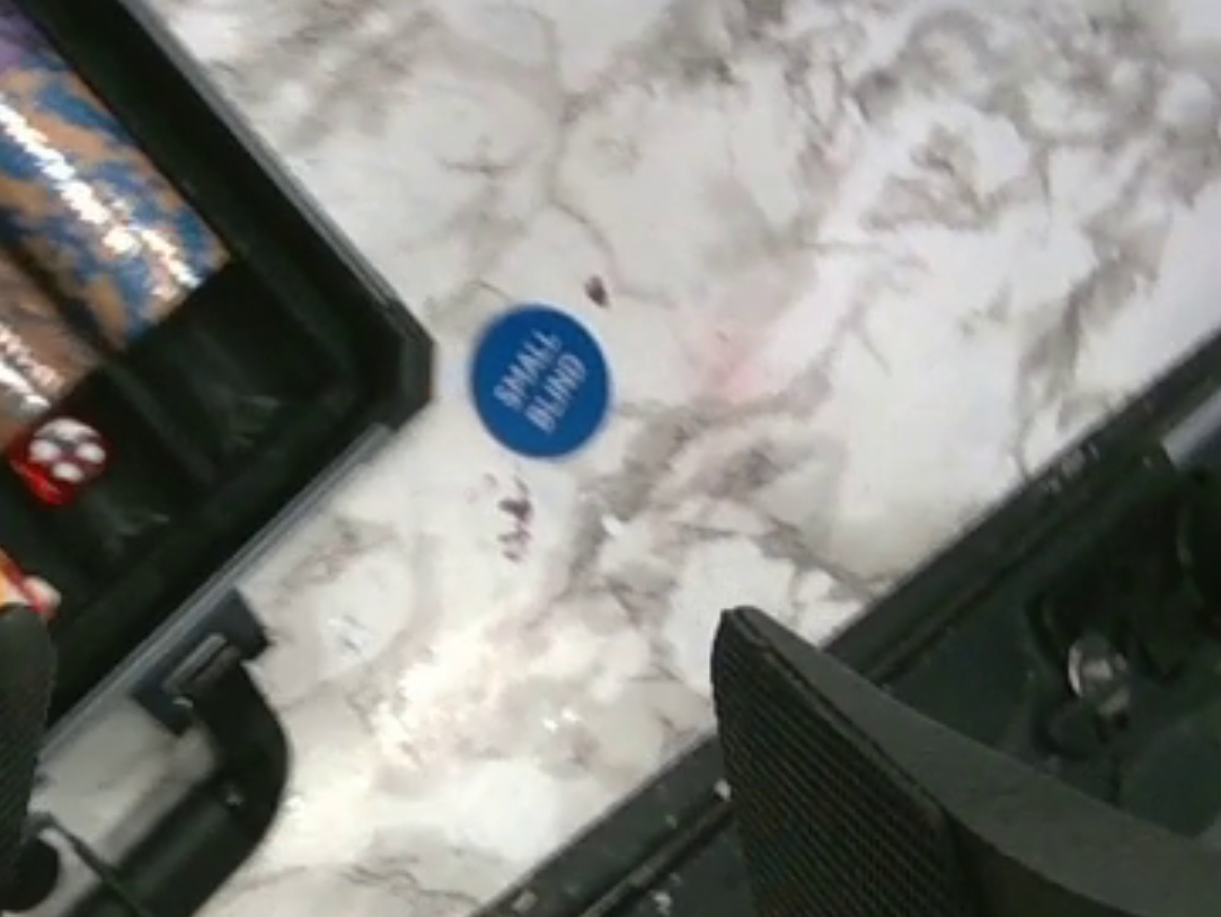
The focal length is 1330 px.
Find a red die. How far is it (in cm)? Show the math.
Pixel: (62, 458)
Edges: (28, 487), (93, 428)
Size in the image = sqrt((93 - 28)^2 + (487 - 428)^2) = 88 px
Physical size: about 2.2 cm
Depth = focal length * physical size / size in the image = 1330 * 2.2 / 88 = 33.3 cm
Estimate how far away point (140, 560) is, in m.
0.324
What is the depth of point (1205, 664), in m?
0.513
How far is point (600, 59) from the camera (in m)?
0.451
